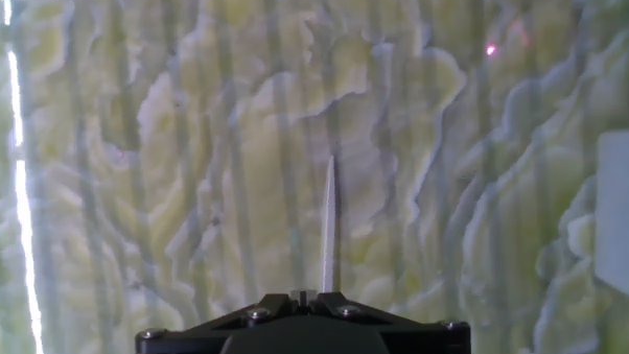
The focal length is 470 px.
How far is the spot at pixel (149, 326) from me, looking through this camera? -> The camera is 38.5 cm from the spot at pixel (149, 326).
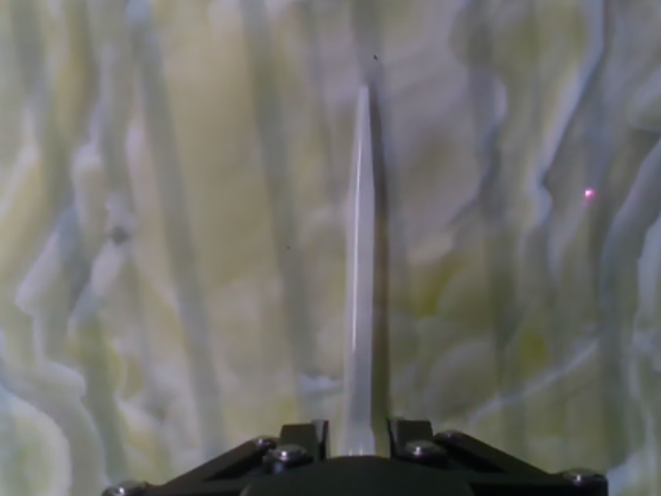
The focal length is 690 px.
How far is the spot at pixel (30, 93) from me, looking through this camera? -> The camera is 25.6 cm from the spot at pixel (30, 93).
